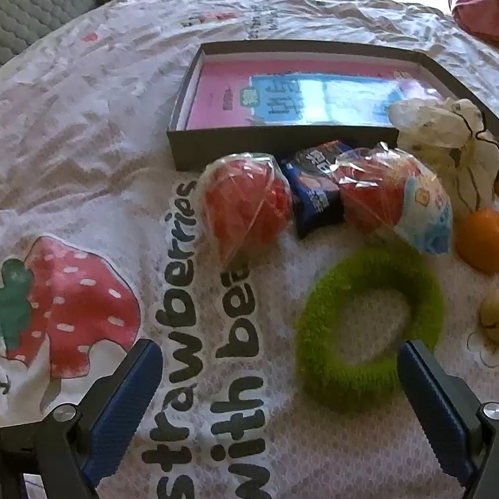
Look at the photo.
Q1. Locate the shallow grey box with one point.
A1. (288, 145)

Q2. What would you say the width of the red snack bag @ (248, 210) is? (in centimeters)
A2. 4.6 cm

Q3. Is there a crinkled whitish bag in view?
A3. Yes

Q4. Give me the range from the camera to the dark blue packet. (in centimeters)
A4. 19.8 cm

